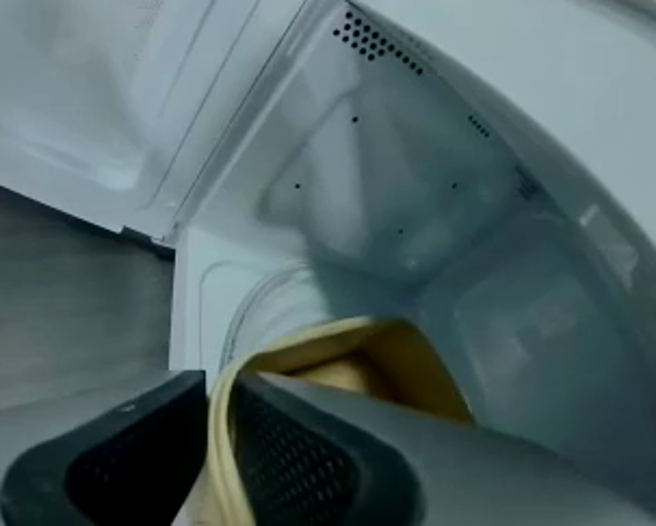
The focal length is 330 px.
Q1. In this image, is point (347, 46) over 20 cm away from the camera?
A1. no

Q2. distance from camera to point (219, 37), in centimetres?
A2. 13.2

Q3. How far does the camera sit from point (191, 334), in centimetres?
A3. 18.6

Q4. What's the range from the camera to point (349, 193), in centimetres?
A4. 24.7

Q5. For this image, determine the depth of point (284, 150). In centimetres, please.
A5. 19.4

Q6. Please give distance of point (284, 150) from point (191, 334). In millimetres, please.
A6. 128

